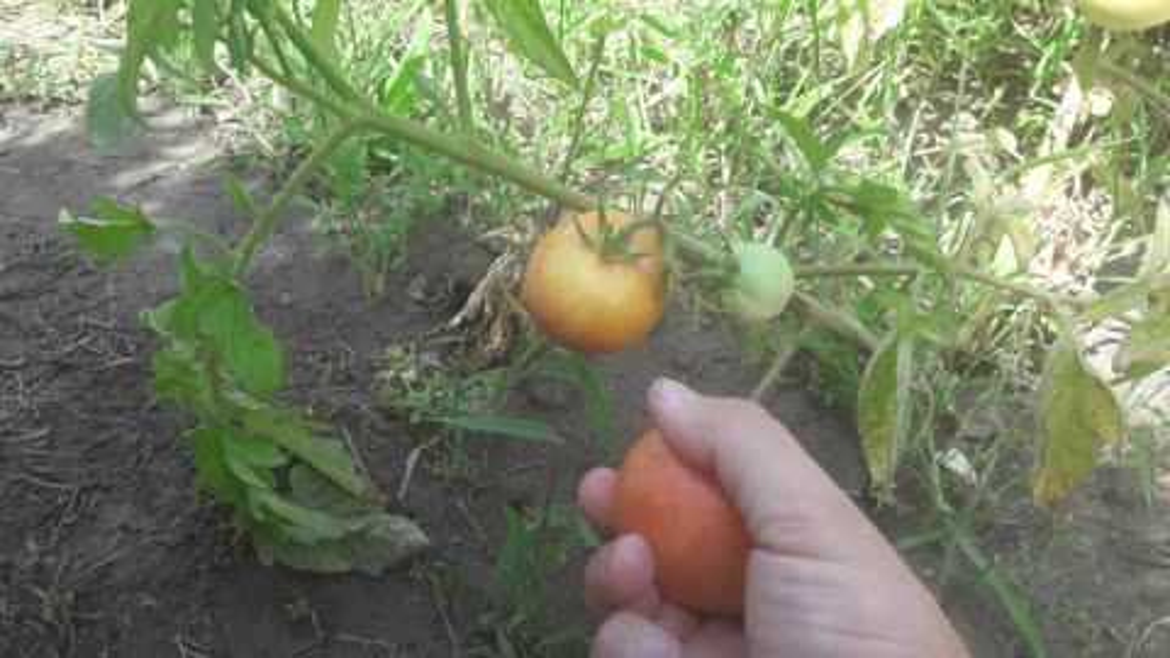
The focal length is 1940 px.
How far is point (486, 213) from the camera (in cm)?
76.8
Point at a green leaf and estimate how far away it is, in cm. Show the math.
Pixel: (347, 547)
Edge pixels: (254, 530), (430, 544)
Apparent size = sqrt((430 - 254)^2 + (544 - 530)^2) = 177 px
True size ≈ 5.8 cm
Depth = focal length * true size / apparent size = 1940 * 5.8 / 177 = 63.6 cm
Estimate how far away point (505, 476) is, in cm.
67.7
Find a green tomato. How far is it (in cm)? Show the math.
Pixel: (759, 283)
Edge pixels: (749, 322), (766, 244)
Apparent size = sqrt((766 - 749)^2 + (322 - 244)^2) = 80 px
True size ≈ 2.2 cm
Depth = focal length * true size / apparent size = 1940 * 2.2 / 80 = 53.4 cm
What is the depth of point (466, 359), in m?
0.707
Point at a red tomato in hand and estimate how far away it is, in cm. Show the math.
Pixel: (683, 527)
Edge pixels: (634, 444), (737, 612)
Apparent size = sqrt((737 - 634)^2 + (612 - 444)^2) = 197 px
True size ≈ 5.6 cm
Depth = focal length * true size / apparent size = 1940 * 5.6 / 197 = 55.1 cm
